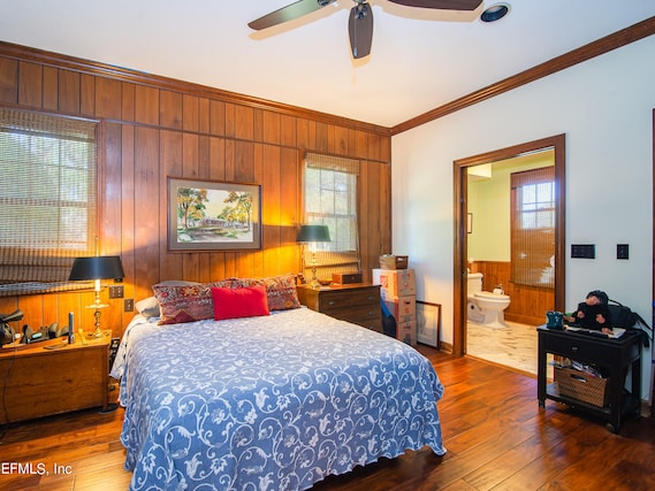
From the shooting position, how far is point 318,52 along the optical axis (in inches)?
114

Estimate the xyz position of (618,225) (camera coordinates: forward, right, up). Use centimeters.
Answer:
(276, 221, 15)

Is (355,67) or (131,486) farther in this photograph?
(355,67)

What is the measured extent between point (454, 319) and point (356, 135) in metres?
2.55

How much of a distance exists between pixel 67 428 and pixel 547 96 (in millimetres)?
4628

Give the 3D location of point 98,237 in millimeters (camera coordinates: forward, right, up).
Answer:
(2934, -1979, 70)

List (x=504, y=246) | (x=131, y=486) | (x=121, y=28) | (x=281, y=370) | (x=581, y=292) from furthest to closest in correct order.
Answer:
1. (x=504, y=246)
2. (x=581, y=292)
3. (x=121, y=28)
4. (x=281, y=370)
5. (x=131, y=486)

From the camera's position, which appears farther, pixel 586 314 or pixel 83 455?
pixel 586 314

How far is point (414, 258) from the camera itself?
454 cm

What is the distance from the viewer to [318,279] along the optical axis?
13.5ft

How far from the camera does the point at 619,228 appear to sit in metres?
2.75

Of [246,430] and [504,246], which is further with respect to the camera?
[504,246]

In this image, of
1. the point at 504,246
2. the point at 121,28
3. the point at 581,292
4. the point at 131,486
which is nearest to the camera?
the point at 131,486

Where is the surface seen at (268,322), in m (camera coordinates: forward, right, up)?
(2.75, -0.47, -0.61)

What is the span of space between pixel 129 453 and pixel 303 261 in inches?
100.0

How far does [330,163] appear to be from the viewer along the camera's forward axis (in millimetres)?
4271

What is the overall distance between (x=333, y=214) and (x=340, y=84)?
1.46 metres

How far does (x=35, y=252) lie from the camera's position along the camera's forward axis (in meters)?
2.68

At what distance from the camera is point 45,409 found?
93.5 inches

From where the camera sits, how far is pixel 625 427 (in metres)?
2.46

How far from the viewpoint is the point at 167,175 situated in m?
3.27

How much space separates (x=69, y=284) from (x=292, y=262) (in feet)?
6.90

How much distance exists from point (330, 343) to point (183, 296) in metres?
1.37
